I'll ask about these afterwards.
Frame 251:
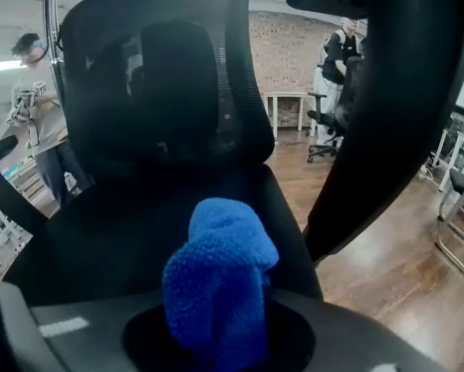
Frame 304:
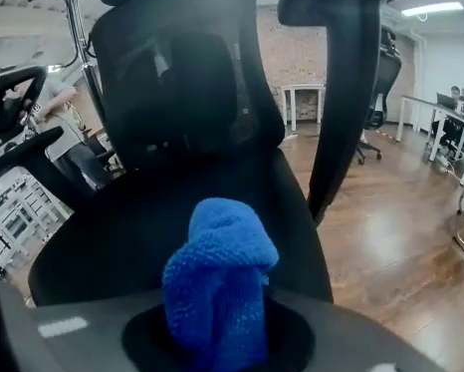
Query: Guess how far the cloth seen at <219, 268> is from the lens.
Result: 5.8cm
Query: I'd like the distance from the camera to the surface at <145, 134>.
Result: 35.9cm
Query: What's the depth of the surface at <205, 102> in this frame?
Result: 31.6cm
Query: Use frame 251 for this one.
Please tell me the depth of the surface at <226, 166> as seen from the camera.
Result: 31.0cm
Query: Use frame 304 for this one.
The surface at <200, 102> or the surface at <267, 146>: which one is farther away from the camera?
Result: the surface at <267, 146>
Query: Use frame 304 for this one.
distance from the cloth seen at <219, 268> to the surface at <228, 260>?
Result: 0.5cm
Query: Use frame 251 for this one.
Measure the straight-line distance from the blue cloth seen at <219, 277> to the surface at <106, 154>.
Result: 36.9cm
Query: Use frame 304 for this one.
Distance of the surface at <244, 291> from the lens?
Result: 5.9cm
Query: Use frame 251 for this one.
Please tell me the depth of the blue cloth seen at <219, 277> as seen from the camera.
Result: 5.6cm
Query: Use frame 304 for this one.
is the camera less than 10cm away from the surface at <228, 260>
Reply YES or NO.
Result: YES
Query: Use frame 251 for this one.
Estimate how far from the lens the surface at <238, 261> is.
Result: 5.9cm
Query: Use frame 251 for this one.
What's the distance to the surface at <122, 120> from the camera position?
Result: 23.9cm
